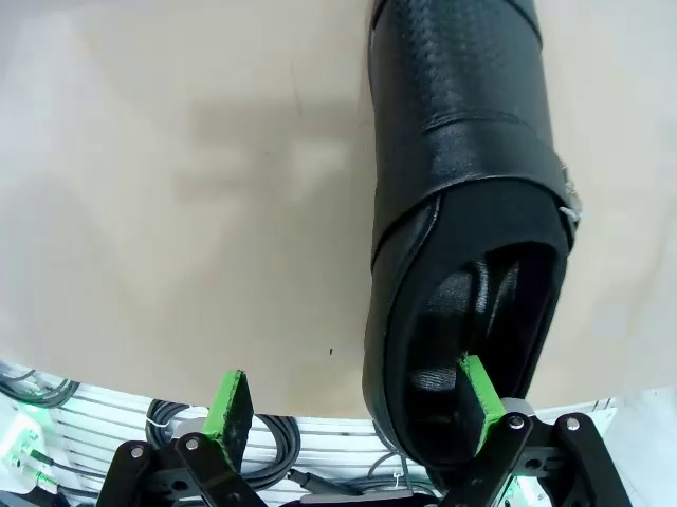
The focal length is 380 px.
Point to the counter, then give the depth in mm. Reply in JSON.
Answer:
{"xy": [160, 189], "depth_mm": 176}

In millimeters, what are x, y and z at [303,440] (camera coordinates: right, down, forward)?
(-41, 218, 418)

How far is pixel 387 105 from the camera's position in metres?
0.13

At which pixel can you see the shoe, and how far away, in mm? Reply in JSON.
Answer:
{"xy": [465, 189], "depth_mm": 102}

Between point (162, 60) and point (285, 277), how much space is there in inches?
5.05

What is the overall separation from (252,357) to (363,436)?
27.6 centimetres

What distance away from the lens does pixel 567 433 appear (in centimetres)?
8.2

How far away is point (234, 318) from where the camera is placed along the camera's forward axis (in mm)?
201

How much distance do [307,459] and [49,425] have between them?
14.32 inches

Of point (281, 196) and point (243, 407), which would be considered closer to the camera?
point (243, 407)

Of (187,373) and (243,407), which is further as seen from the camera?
(187,373)

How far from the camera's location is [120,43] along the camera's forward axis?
0.15m

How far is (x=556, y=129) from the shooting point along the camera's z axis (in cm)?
18.2

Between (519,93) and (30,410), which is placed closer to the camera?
(519,93)

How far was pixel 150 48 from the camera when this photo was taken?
153 millimetres

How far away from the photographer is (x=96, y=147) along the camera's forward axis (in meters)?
0.17

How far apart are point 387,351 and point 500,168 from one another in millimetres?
64

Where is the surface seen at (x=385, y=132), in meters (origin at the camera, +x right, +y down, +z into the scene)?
(0.017, -0.044, 0.130)

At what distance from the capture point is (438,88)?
0.373 ft
